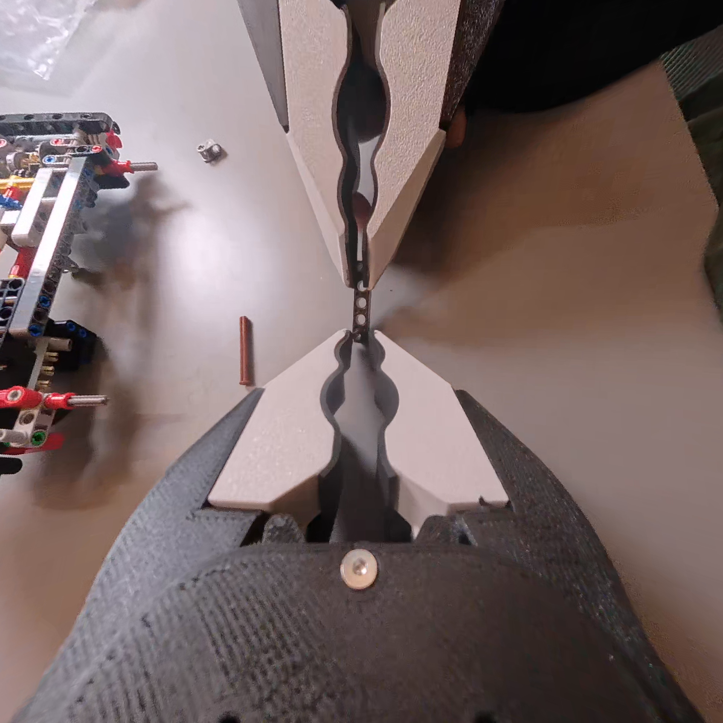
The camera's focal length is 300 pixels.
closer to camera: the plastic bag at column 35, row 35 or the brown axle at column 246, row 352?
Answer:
brown axle
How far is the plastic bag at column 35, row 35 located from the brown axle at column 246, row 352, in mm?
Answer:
394
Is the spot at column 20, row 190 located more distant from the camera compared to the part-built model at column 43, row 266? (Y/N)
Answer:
Y.
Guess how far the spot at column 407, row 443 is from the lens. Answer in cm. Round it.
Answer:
8
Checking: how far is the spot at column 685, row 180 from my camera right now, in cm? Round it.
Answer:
15
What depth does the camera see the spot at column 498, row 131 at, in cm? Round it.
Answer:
18
